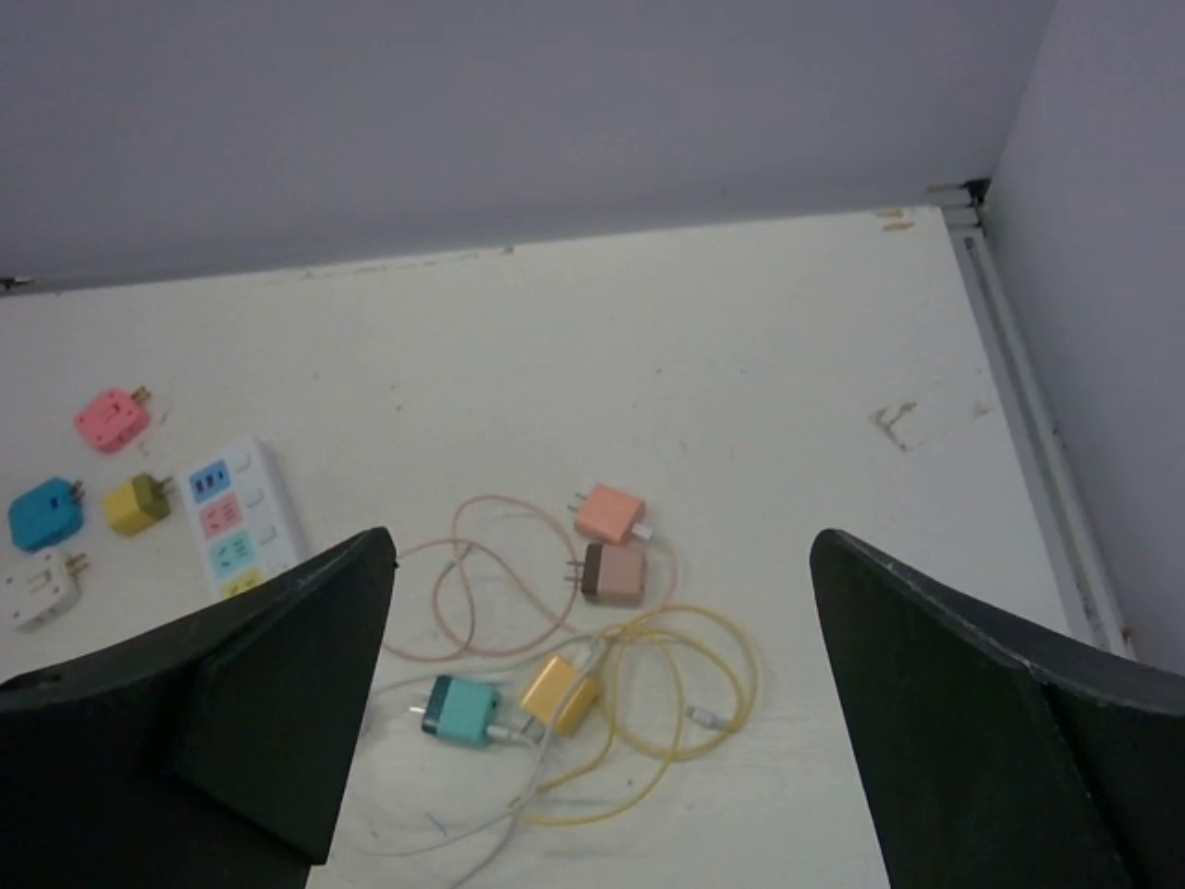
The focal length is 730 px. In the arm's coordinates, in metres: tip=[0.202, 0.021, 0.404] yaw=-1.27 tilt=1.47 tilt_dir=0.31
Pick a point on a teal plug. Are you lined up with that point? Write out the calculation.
Teal plug: pixel (463, 704)
Going straight down, the gripper lands at: (700, 814)
Offset right in the picture ≈ -0.159 m
Offset up in the picture ≈ 0.070 m
Picture right, in the arm's axes = (cos(yaw), sin(yaw)) = (cos(-1.27), sin(-1.27)) = (0.296, -0.955)
Picture up, in the arm's axes = (-sin(yaw), cos(yaw)) = (0.955, 0.296)
Move = offset right × picture right + offset up × picture up = -0.159 × (0.296, -0.955) + 0.070 × (0.955, 0.296) = (0.020, 0.173) m
New position = tip + move = (0.202, 0.021) + (0.020, 0.173) = (0.222, 0.194) m
Distance to move = √(0.020² + 0.173²) = 0.174 m
Lined up (within 0.02 m)? 0.174 ≥ 0.02, so no
